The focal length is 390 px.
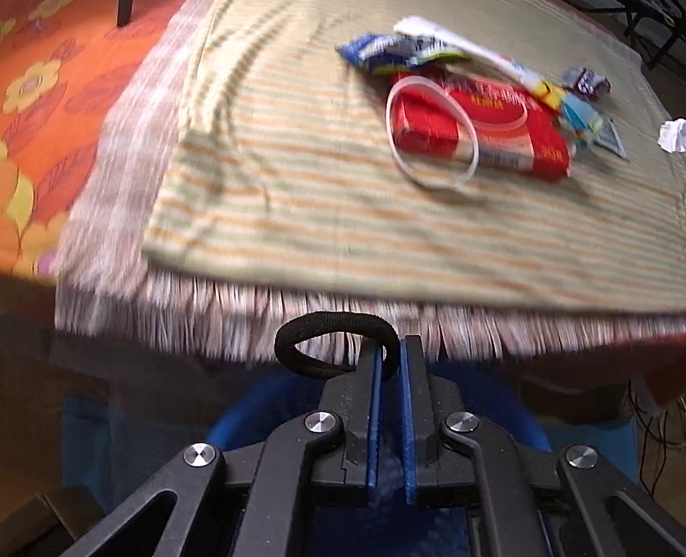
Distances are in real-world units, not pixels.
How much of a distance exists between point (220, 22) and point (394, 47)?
15.5 centimetres

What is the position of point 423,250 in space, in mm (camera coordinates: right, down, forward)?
(45, -16, 216)

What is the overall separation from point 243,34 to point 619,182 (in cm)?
35.3

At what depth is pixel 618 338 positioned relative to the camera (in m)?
0.23

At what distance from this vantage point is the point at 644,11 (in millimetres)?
690

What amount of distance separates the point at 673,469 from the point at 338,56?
89.4cm

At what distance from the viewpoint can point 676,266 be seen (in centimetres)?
26.4

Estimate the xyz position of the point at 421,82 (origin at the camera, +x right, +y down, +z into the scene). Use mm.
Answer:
(48, -126, 224)

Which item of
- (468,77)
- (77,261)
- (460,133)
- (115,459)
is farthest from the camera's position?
(115,459)

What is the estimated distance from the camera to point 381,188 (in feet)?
0.74

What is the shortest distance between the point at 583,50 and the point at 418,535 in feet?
2.13

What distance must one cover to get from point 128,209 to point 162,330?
0.237ft

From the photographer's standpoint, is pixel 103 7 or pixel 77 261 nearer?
pixel 77 261

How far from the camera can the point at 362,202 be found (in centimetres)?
22.1

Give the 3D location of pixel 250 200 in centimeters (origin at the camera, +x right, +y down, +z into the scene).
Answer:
(-5.2, -4.3, 21.0)

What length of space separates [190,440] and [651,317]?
507 millimetres

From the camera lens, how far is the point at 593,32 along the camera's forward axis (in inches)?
16.72

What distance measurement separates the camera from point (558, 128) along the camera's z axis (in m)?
0.27

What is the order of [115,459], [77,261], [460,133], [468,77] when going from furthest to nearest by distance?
[115,459] > [468,77] > [460,133] > [77,261]

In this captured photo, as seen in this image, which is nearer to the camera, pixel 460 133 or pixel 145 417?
pixel 460 133

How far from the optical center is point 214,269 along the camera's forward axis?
0.19 meters

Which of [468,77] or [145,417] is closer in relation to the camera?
[468,77]

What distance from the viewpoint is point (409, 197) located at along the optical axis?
0.750 feet
